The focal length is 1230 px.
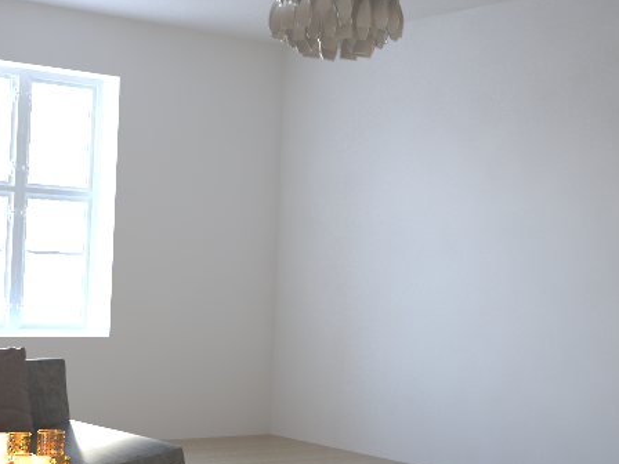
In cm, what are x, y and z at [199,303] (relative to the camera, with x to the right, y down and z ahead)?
(-76, 49, 838)

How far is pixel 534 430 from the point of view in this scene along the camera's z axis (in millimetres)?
6976

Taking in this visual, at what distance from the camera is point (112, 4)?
7583 millimetres

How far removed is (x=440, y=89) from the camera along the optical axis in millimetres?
7666

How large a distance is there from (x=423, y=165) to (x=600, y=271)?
148cm

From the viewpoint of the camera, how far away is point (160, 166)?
8186 millimetres

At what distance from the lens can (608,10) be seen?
6741 mm

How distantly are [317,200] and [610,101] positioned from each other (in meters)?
2.42

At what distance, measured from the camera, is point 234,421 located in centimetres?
857

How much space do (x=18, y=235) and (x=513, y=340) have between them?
3.13 meters

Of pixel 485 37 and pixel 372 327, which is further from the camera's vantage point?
pixel 372 327

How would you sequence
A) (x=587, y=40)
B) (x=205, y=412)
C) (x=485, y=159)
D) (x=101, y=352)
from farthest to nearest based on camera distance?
(x=205, y=412)
(x=101, y=352)
(x=485, y=159)
(x=587, y=40)

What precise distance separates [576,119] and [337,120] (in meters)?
1.98

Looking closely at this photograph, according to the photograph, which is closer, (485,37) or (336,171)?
(485,37)

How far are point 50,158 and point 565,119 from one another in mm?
3265

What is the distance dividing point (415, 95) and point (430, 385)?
182 cm

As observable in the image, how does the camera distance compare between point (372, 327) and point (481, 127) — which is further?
point (372, 327)

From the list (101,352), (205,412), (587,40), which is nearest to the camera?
(587,40)

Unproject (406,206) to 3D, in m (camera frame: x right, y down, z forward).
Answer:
(0.61, -0.16, 7.83)

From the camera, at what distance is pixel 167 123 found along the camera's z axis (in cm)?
822

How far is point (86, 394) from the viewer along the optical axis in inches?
307

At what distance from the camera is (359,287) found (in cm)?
813

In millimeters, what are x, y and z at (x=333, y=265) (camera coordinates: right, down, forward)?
(159, 230, 8347)
